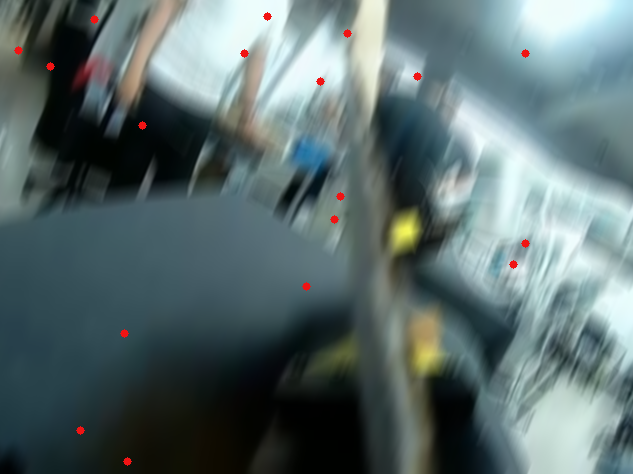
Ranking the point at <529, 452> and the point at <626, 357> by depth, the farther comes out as the point at <626, 357>.
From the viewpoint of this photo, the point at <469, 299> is 1.14 m away.
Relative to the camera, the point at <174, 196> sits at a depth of 0.52 m.
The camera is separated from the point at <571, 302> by 1.37 m.
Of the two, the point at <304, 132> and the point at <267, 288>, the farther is the point at <304, 132>.
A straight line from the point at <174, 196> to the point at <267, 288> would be 0.25 m long.
